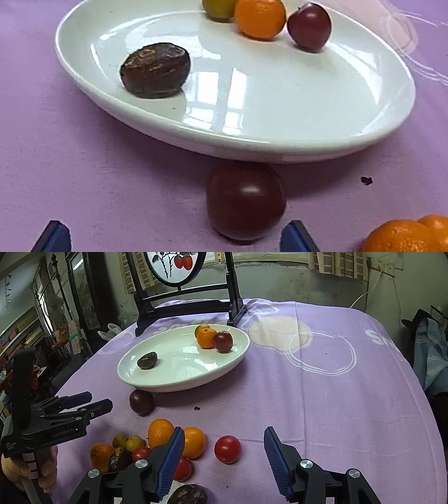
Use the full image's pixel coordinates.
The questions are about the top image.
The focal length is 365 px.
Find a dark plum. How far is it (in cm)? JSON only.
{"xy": [309, 26], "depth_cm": 28.1}
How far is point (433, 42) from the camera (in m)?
0.335
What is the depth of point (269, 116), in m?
0.239
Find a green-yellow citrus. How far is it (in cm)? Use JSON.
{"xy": [221, 0], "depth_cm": 30.5}
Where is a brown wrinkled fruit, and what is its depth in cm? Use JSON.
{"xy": [155, 69], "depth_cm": 21.1}
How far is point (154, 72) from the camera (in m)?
0.211
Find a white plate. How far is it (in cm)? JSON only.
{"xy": [356, 124], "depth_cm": 23.1}
